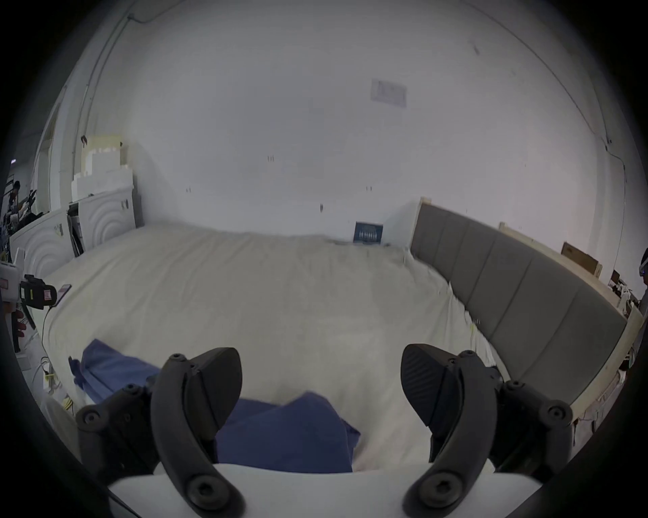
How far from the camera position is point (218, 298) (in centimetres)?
51.2

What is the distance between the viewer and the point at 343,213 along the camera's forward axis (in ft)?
3.802

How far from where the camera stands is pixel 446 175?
1.015 meters

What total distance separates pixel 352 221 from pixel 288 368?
977mm

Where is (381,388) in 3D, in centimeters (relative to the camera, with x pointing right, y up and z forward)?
(11.4, -25.7, 31.6)

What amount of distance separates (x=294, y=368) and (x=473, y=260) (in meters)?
0.632

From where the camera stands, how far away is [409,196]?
1.091m

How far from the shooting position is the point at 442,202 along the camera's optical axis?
1.089 metres

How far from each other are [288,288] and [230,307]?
7.82 inches

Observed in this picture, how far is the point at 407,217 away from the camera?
114.7 cm

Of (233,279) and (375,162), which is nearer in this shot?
(233,279)

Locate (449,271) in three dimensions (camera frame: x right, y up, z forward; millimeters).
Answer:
(499, -47, 663)

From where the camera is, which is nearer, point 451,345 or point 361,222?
point 451,345

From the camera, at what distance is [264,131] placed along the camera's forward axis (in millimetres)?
964

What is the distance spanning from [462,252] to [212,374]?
0.776m

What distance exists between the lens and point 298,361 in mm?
371

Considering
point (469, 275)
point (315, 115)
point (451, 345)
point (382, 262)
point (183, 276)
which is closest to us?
point (451, 345)

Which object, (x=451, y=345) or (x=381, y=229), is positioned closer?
(x=451, y=345)

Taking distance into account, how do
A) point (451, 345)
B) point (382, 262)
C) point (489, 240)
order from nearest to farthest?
point (451, 345) → point (489, 240) → point (382, 262)

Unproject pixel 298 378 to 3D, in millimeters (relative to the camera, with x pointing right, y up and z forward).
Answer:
(-51, -237, 334)

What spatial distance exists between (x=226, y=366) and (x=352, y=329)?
0.423 metres

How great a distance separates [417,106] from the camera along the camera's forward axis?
2.789 feet

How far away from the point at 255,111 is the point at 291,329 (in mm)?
1230
